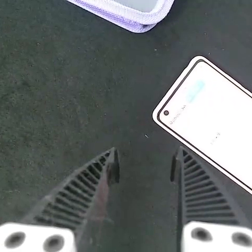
The surface at [74, 164] — depth in meters? Round it.
Answer: 0.24 m.
How far into the scene is the phone @ [231, 152], counting from the camera in meters? Round it.
Answer: 0.23 m.
The surface at [13, 192] — depth in meters? Round it.
Answer: 0.25 m.
Give an estimate of the distance between the phone @ [231, 152] and the surface at [243, 168]. Measure in meters. Round it.
Answer: 0.02 m.
depth from camera for the surface at [81, 20]
Measure in meters. Round it.
Answer: 0.24 m.
camera to the surface at [119, 197] distance pls
Measure in meters. Round it.
Answer: 0.24 m.
Let me know the depth of the surface at [63, 114]. Measure in meters. Round it.
Answer: 0.24 m.
